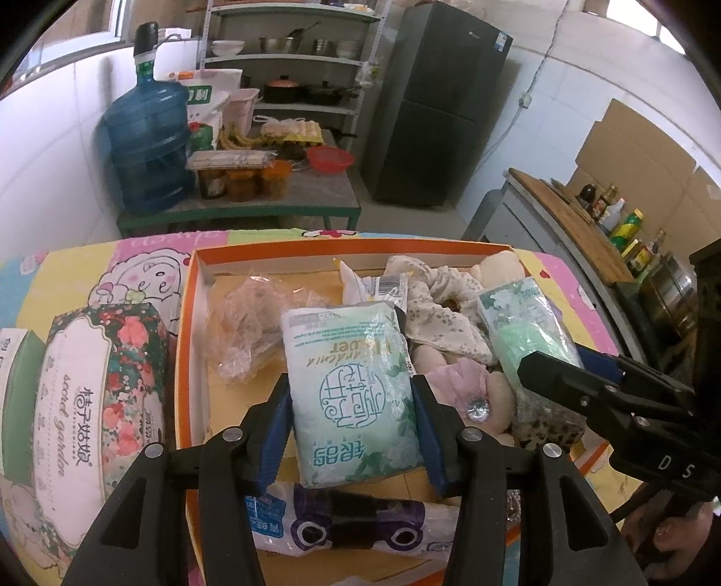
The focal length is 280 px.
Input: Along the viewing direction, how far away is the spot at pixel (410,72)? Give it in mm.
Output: About 1103 mm from the camera.
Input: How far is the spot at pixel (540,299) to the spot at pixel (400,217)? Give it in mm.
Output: roughly 1749 mm
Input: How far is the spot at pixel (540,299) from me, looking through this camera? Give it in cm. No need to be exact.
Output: It's about 18 cm away.
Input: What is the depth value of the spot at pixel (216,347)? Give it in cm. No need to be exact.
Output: It's 16 cm away.
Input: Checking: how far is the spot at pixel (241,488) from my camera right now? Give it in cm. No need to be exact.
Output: Approximately 6 cm.
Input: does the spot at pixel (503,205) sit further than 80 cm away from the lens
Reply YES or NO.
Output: YES
